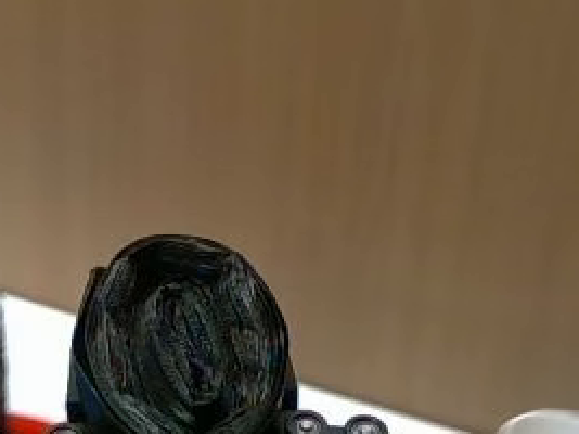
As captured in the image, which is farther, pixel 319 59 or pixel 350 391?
pixel 350 391

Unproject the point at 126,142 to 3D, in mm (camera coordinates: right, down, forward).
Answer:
(-112, -51, 582)

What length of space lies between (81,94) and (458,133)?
251 mm

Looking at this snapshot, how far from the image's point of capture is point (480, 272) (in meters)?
0.546

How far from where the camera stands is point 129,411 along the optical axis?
0.445ft

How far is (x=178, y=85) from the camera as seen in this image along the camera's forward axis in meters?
0.550

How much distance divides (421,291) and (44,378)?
0.864 ft

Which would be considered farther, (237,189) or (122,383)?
(237,189)

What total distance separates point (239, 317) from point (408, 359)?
0.453 metres

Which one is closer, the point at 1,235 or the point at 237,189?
the point at 237,189

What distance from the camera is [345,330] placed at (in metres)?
0.594

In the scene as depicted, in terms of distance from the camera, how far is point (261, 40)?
0.520 m

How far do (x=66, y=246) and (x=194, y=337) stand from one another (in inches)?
20.27

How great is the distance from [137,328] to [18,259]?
1.796 ft

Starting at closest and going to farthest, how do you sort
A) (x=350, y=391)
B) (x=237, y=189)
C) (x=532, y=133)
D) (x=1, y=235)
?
(x=532, y=133) < (x=237, y=189) < (x=350, y=391) < (x=1, y=235)

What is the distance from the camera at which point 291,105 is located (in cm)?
53.4

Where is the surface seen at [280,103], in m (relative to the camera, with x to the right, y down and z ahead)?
(-0.006, -0.071, 0.535)

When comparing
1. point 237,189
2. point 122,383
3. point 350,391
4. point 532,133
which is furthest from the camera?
point 350,391

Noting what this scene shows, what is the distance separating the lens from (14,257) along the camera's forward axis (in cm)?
65.9

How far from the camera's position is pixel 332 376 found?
61.3 centimetres

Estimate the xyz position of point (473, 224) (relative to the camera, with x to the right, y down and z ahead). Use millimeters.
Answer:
(107, 3, 534)

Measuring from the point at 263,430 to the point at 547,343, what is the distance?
0.445 m

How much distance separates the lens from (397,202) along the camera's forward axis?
0.541 metres
